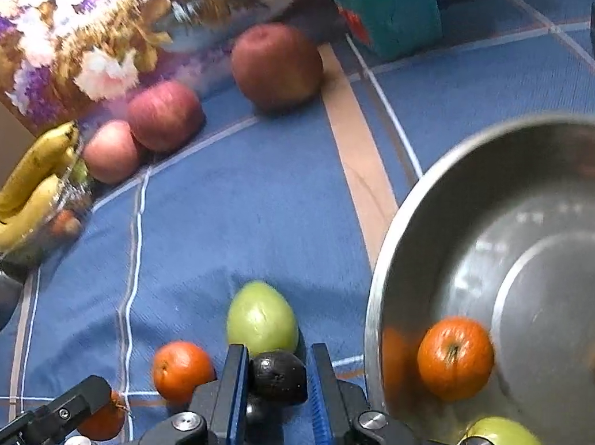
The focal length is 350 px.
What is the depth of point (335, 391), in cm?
9.0
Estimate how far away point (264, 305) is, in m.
0.18
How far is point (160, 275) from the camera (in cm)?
27.1
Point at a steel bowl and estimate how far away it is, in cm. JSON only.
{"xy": [557, 230], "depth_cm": 14.8}
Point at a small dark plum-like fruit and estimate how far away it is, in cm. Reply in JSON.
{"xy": [279, 376], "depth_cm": 12.1}
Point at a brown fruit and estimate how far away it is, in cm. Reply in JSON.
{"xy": [276, 64], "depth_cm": 24.5}
